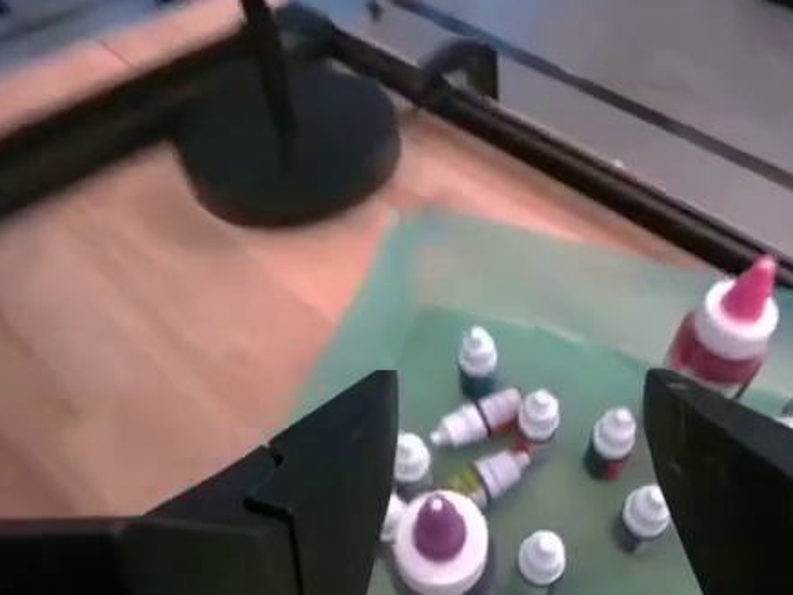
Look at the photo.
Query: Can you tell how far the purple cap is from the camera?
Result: 6.5 in
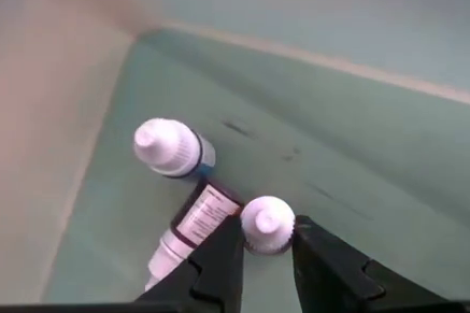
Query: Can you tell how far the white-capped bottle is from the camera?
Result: 3.7 in
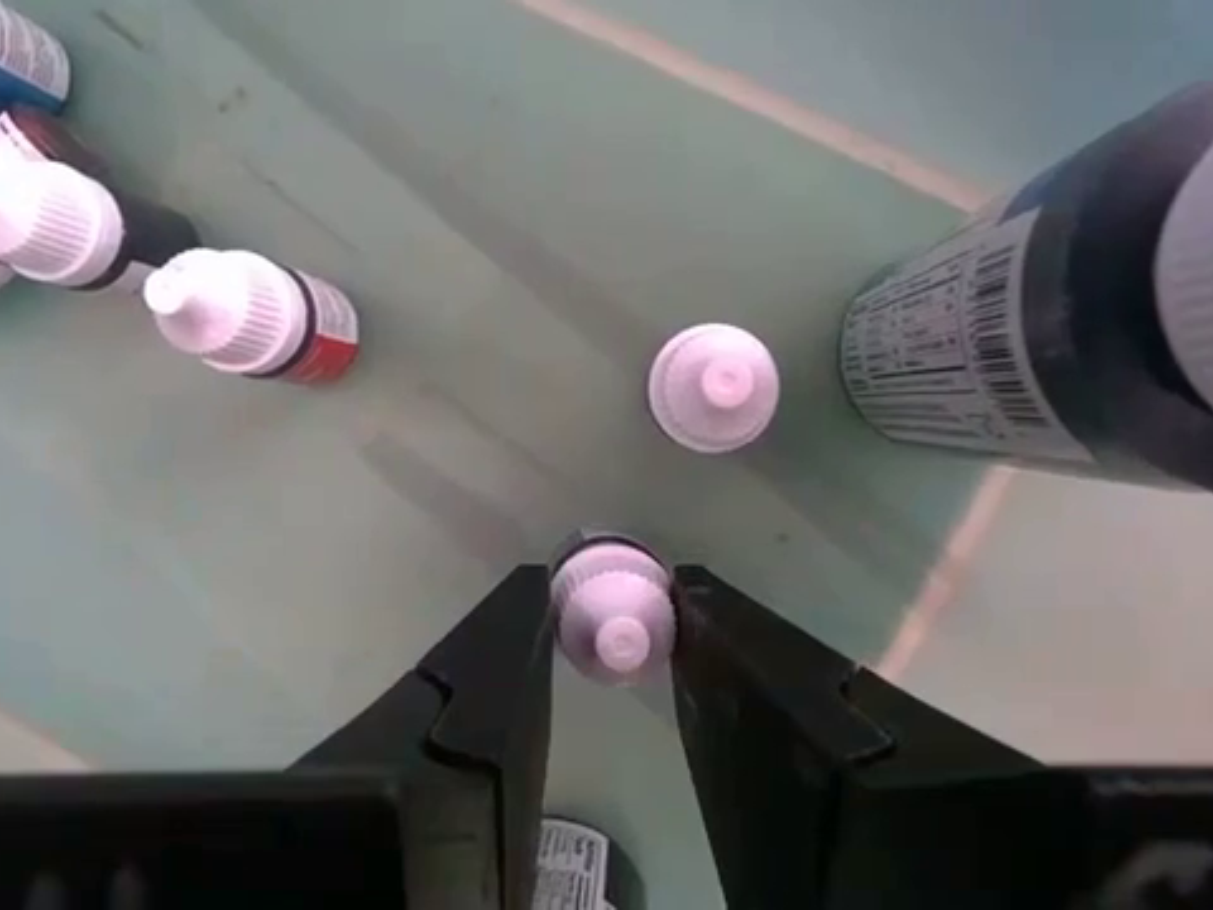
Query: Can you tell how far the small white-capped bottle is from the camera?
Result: 4.0 in
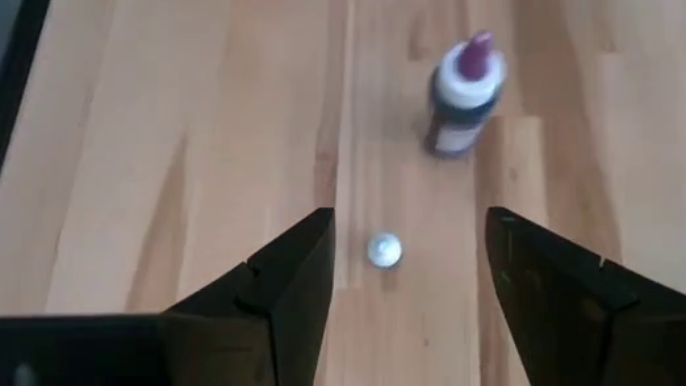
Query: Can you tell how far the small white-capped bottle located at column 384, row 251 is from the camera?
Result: 8.9 in
